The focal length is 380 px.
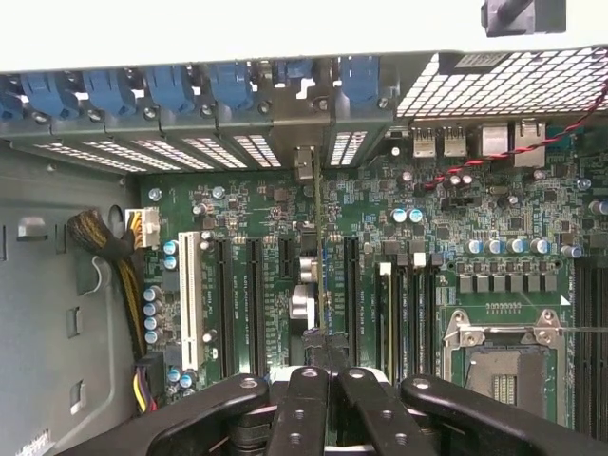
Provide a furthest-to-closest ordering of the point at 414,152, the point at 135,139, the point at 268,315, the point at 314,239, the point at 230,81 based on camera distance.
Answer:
the point at 268,315, the point at 414,152, the point at 314,239, the point at 135,139, the point at 230,81

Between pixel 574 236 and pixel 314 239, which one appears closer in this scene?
pixel 314 239

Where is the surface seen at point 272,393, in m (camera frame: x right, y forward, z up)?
(-0.009, 0.103, -0.045)

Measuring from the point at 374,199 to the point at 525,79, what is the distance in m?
0.107

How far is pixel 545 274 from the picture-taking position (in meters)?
0.233

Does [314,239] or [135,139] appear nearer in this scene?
[135,139]

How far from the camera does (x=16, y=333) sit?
0.498 ft

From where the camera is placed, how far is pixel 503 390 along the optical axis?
0.768 ft

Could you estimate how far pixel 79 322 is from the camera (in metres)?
0.189

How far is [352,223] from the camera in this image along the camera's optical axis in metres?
0.238

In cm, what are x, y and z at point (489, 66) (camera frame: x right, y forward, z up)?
(5.3, 10.5, 4.7)

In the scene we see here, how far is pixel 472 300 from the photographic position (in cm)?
23.5

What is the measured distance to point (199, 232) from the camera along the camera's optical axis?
23.9 cm

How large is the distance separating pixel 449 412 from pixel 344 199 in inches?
6.31

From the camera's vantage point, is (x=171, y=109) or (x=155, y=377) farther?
(x=155, y=377)

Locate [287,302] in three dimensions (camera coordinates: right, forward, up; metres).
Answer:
(-0.010, 0.241, -0.045)

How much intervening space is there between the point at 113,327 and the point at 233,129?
0.155 m

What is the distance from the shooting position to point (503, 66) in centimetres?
13.4

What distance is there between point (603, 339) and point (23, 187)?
1.073ft

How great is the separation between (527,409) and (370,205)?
163 millimetres

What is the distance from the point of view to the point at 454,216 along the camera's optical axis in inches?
9.25

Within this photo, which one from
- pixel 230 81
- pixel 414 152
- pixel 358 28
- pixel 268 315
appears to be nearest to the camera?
pixel 358 28

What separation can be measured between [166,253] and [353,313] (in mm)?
124
